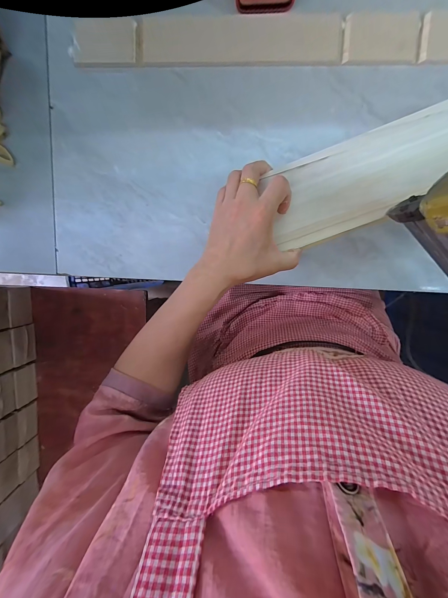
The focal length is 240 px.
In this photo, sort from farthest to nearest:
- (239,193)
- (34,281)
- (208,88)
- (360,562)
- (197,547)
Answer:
(34,281)
(208,88)
(239,193)
(197,547)
(360,562)

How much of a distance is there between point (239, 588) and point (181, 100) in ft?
1.607

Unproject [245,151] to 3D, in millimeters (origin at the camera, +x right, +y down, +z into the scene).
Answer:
(32, -216, 353)

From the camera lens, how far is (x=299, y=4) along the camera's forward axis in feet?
1.097

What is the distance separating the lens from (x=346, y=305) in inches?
16.73

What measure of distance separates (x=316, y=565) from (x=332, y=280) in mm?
321

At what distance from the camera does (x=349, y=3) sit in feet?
1.076

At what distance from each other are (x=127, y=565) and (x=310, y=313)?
38.5 cm

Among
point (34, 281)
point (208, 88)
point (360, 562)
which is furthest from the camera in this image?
point (34, 281)

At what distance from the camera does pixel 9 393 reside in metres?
0.608

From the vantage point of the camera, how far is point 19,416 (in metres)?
0.632

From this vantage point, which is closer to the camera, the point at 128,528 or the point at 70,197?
the point at 128,528

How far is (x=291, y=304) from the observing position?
17.51 inches

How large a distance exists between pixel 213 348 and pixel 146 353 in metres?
0.172

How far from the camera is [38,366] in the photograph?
0.685 m

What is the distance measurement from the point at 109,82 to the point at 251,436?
1.576 ft

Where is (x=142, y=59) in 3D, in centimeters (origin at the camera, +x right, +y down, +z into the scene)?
(-11.4, -33.7, 34.1)

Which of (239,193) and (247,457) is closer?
(247,457)

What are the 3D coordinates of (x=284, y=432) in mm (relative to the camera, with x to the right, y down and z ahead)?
(39, 85, 154)

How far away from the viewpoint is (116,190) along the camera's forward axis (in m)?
0.374

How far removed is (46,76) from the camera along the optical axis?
363 mm

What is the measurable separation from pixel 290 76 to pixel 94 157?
12.10 inches

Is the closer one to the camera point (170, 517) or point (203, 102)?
point (170, 517)
